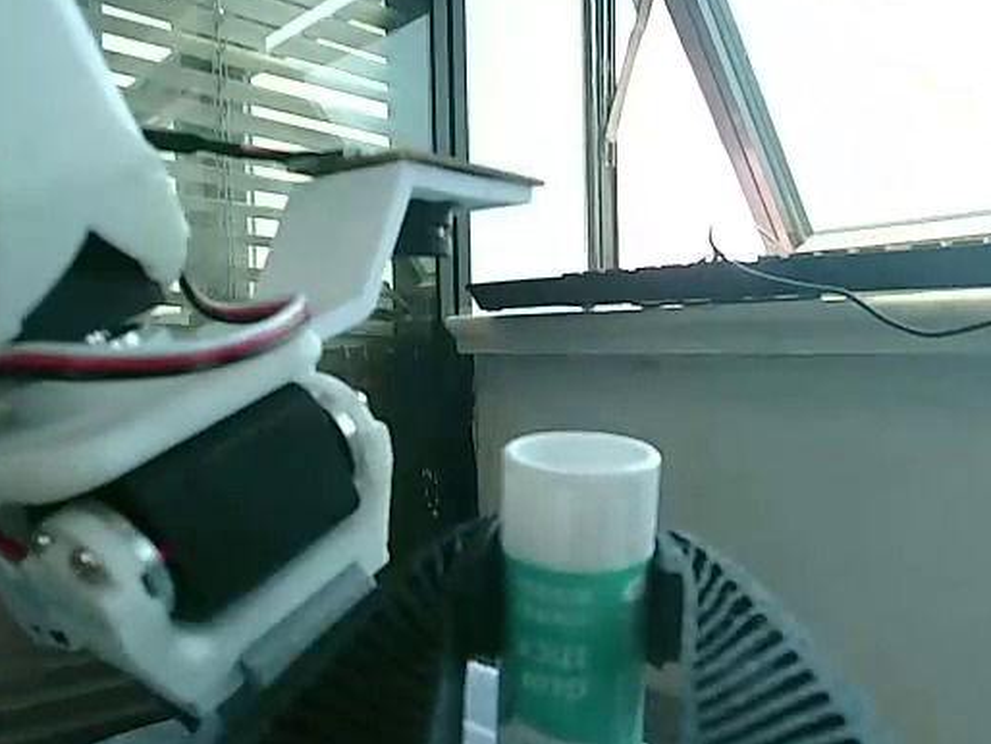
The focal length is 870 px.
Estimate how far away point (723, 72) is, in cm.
88.8
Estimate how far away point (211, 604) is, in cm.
12.2
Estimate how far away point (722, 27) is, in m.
0.887
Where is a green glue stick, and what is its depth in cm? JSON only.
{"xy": [579, 525], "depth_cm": 11.2}
